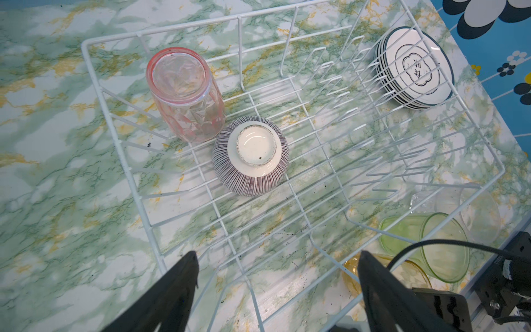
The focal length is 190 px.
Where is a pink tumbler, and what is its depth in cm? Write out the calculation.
Pixel: (185, 91)
Edges: (157, 107), (215, 81)
Apparent span = sqrt((215 - 157)^2 + (107 - 81)^2) = 64 px
Real span ≈ 6.4 cm
Depth = focal length * real span / apparent span = 190 * 6.4 / 64 = 19.0 cm
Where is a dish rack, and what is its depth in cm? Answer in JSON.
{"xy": [273, 244], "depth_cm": 28.7}
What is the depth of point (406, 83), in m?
0.39
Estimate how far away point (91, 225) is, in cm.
23.9
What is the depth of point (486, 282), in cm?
34.9
